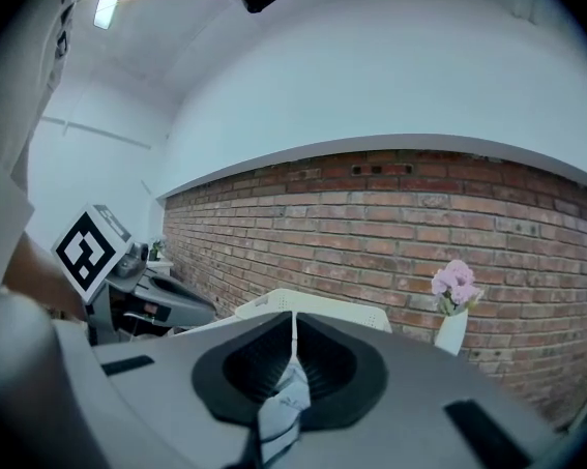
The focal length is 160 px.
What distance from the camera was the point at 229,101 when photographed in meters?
0.865

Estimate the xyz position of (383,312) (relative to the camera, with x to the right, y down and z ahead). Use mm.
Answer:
(262, 226, 387)

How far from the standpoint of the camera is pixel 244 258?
0.839m

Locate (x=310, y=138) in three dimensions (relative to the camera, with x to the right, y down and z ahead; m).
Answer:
(0.059, -0.352, 0.520)

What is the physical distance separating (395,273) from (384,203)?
0.821 ft

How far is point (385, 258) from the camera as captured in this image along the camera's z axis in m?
0.490

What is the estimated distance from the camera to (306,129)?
0.529 meters

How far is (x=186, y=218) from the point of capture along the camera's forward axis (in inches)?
50.92

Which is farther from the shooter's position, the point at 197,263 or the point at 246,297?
the point at 197,263

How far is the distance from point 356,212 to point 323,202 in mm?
143

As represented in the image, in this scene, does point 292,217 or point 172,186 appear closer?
point 292,217

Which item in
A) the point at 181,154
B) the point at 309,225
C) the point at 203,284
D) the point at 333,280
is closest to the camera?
the point at 333,280

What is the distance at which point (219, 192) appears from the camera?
102.4 cm

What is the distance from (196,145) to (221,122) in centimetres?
33.3

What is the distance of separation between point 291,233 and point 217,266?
1.974 ft

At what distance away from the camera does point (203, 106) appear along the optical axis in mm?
1124

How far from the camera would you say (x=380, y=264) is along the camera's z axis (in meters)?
0.497

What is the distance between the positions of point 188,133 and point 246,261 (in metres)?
1.401

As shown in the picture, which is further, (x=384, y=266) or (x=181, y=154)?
(x=181, y=154)

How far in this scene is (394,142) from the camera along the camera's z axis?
0.412 metres

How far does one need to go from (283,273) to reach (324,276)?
19.9 cm

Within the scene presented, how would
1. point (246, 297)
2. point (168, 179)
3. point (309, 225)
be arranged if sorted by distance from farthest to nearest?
1. point (168, 179)
2. point (246, 297)
3. point (309, 225)

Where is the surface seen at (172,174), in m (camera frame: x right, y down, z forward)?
(-1.211, -0.607, 1.294)
